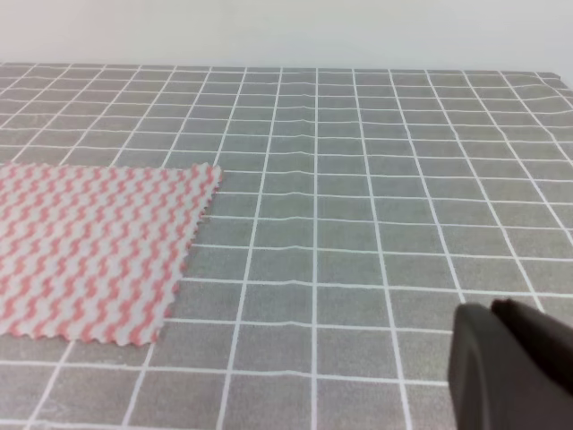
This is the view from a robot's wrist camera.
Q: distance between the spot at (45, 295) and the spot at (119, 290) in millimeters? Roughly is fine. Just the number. 47
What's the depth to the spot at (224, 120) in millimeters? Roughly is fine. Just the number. 594
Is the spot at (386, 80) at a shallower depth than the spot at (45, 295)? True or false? False
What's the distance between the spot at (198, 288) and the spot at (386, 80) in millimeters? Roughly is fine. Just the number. 451
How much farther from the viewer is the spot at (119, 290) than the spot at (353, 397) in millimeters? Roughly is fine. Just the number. 67
